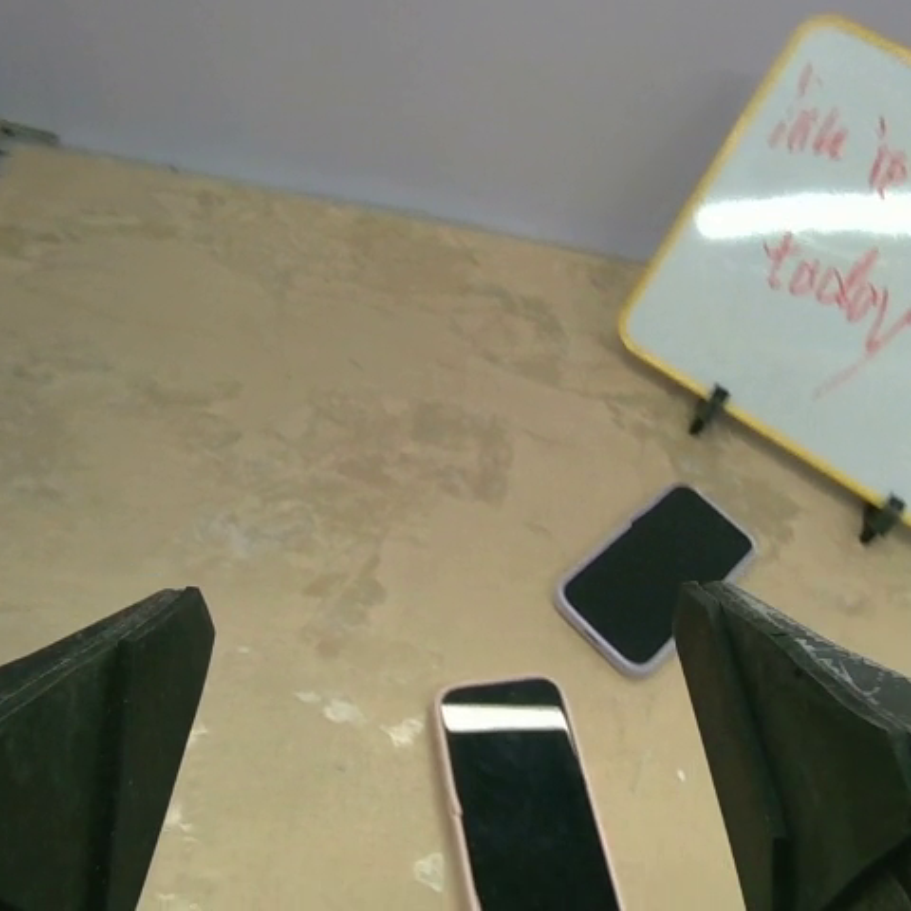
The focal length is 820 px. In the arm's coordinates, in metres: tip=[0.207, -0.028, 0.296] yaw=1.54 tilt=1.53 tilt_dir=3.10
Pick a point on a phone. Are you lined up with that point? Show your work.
Phone: at (536, 864)
Where the gripper would land if lowered straight down: below the picture
Offset right in the picture ~ 0.105 m
Offset up in the picture ~ 0.029 m
Picture right, in the arm's axes = (cos(yaw), sin(yaw)) = (cos(1.54), sin(1.54)) = (0.031, 1.000)
Picture up, in the arm's axes = (-sin(yaw), cos(yaw)) = (-1.000, 0.031)
Move = offset right * picture right + offset up * picture up = 0.105 * (0.031, 1.000) + 0.029 * (-1.000, 0.031) = (-0.026, 0.106) m
New position = tip + move = (0.207, -0.028) + (-0.026, 0.106) = (0.181, 0.078) m
Distance to move = sqrt((-0.026)**2 + 0.106**2) = 0.109 m
Lined up (within 0.02 m)? 0.109 >= 0.02, so no
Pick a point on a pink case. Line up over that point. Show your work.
Pink case: at (446, 777)
Where the gripper would land if lowered straight down: below the picture
Offset right in the picture ~ 0.060 m
Offset up in the picture ~ 0.068 m
Picture right, in the arm's axes = (cos(yaw), sin(yaw)) = (cos(1.54), sin(1.54)) = (0.031, 1.000)
Picture up, in the arm's axes = (-sin(yaw), cos(yaw)) = (-1.000, 0.031)
Move = offset right * picture right + offset up * picture up = 0.060 * (0.031, 1.000) + 0.068 * (-1.000, 0.031) = (-0.066, 0.062) m
New position = tip + move = (0.207, -0.028) + (-0.066, 0.062) = (0.141, 0.034) m
Distance to move = sqrt((-0.066)**2 + 0.062**2) = 0.091 m
Lined up already (within 0.02 m)? 0.091 >= 0.02, so no
